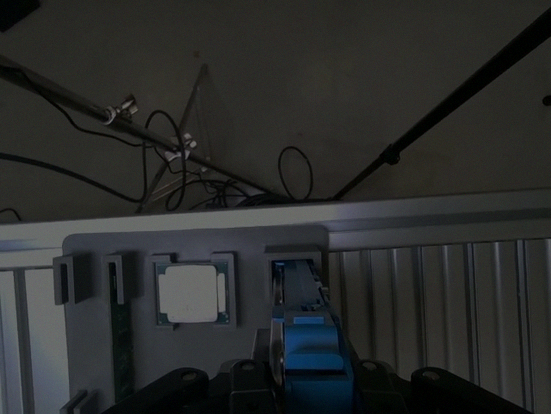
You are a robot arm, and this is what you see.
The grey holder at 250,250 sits 261 millimetres from the camera.
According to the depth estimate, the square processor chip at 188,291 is 248 millimetres from the camera.
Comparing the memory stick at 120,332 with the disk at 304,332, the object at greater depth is the memory stick.
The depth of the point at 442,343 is 264 millimetres.
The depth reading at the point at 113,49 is 1099 millimetres.
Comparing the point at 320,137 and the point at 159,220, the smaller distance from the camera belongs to the point at 159,220.
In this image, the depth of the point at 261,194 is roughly 1016 millimetres.
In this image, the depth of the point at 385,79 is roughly 1078 millimetres.
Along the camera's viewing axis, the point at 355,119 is 1077 millimetres out.
